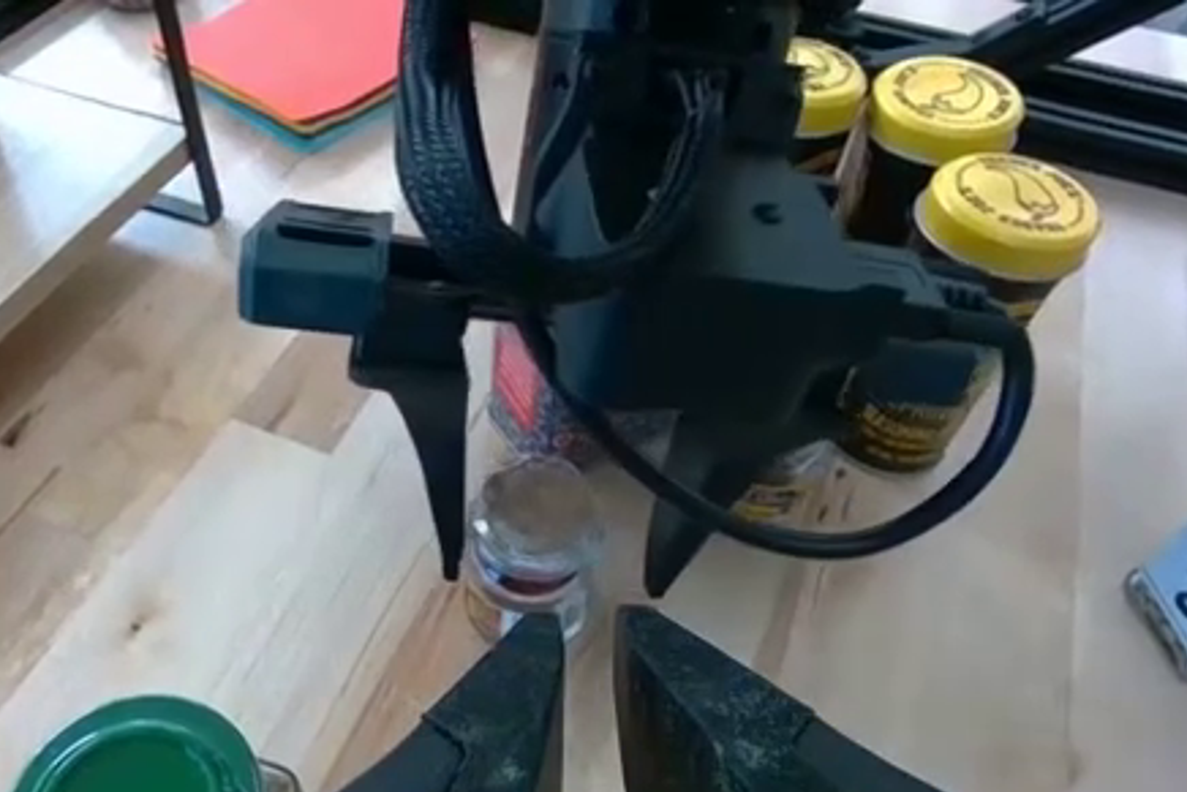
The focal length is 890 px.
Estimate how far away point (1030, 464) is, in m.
0.343
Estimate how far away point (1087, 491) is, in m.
0.336
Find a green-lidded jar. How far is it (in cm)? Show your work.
Position in the image: (137, 763)
Edges: (35, 751), (258, 759)
Size in pixels = sqrt((258 - 35)**2 + (759 - 751)**2) = 223 px
Actual size ~ 3.9 cm
Depth = focal length * actual size / size in pixels = 890 * 3.9 / 223 = 15.6 cm
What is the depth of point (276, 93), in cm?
44.7
